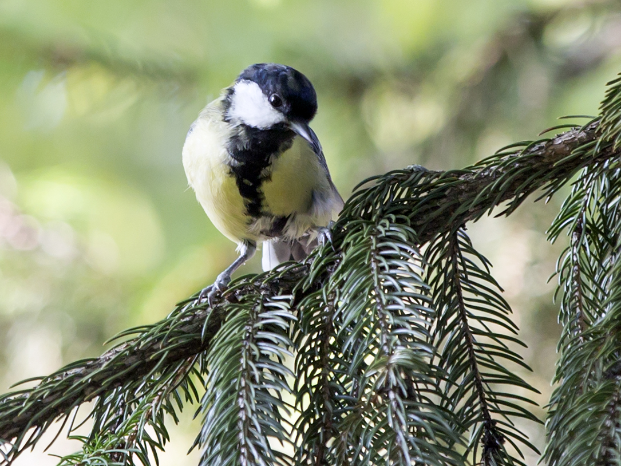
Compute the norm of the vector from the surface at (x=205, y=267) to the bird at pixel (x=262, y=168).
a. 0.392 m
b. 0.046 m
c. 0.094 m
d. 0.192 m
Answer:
c. 0.094 m
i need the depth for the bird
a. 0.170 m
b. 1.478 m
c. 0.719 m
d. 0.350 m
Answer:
d. 0.350 m
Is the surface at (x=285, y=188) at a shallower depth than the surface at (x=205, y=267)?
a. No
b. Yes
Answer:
b. Yes
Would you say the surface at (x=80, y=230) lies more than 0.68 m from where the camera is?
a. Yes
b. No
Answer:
b. No
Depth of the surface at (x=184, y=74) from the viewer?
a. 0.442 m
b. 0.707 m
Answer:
a. 0.442 m
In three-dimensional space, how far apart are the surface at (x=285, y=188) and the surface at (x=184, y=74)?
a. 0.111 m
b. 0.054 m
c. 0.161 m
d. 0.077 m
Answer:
a. 0.111 m
